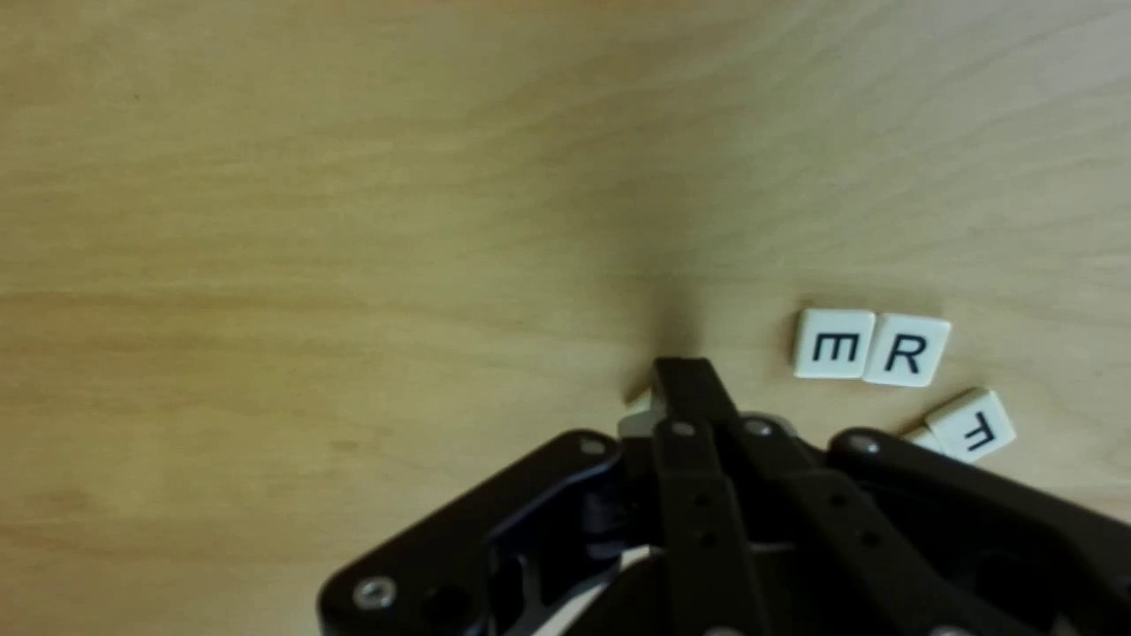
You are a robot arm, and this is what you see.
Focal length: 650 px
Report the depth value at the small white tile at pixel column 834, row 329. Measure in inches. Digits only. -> 6.5
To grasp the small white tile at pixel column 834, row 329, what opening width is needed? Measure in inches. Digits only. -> 0.7
